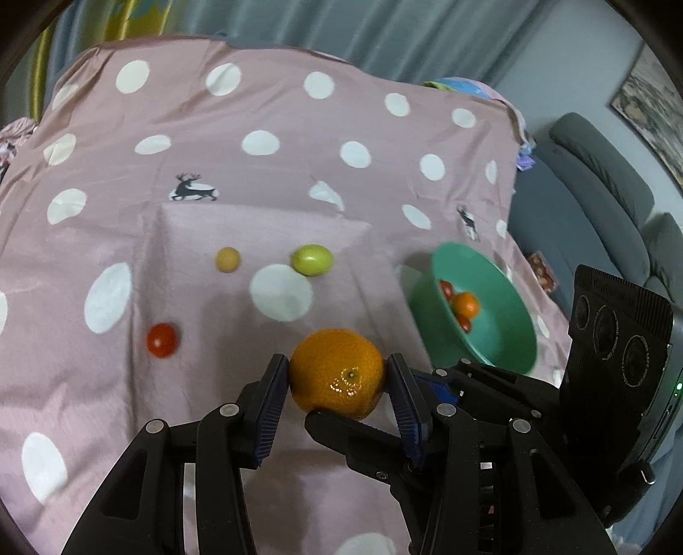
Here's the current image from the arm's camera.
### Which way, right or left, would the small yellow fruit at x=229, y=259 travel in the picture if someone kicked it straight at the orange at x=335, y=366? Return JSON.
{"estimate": "right"}

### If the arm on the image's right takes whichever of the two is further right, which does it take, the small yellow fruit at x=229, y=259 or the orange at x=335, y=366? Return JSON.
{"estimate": "the orange"}

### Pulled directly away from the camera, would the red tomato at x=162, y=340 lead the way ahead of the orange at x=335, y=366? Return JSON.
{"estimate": "yes"}

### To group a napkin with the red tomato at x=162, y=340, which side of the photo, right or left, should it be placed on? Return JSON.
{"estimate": "left"}

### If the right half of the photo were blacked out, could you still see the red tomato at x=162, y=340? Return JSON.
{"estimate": "yes"}

